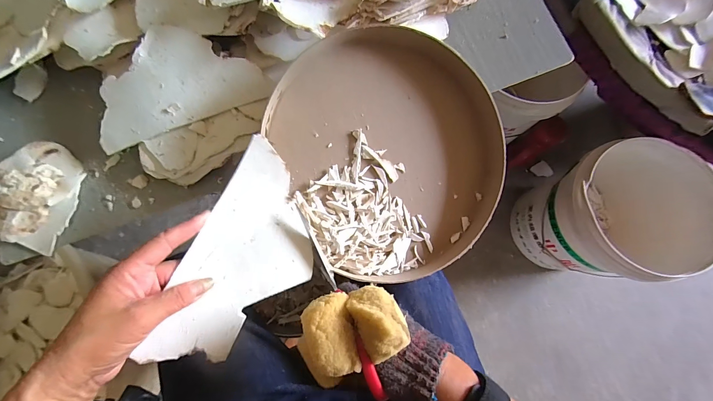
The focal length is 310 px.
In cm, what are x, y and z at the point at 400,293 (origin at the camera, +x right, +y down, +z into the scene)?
(5.7, 12.0, 40.2)

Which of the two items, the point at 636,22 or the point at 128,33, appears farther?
the point at 636,22

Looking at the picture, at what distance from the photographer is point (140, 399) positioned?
0.252 meters

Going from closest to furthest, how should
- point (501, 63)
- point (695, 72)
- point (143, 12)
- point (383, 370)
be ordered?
point (383, 370) → point (143, 12) → point (501, 63) → point (695, 72)

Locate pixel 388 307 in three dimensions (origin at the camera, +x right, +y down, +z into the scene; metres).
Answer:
(0.025, 0.084, 0.246)

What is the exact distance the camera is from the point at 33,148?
1.283 feet

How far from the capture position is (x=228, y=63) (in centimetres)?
38.0

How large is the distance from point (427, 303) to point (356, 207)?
152 millimetres

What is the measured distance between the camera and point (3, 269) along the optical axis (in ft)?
2.596

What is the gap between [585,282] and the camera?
906 mm

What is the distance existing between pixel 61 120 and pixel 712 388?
4.811 feet

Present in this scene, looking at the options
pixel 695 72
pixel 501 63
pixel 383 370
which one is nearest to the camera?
pixel 383 370

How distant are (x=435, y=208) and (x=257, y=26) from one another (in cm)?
33.7

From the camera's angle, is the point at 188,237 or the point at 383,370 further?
the point at 188,237

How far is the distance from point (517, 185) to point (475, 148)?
60.1 centimetres

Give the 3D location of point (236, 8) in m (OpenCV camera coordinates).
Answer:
(-0.140, -0.224, 0.362)

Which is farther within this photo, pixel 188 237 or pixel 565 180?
pixel 565 180

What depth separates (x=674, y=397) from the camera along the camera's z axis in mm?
789

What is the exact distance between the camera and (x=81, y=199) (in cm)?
39.7

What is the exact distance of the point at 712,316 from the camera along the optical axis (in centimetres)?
82.6

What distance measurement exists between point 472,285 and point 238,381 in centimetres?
69.4

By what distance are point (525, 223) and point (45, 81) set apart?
3.311 feet

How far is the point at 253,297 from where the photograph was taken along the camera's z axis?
28.7 centimetres
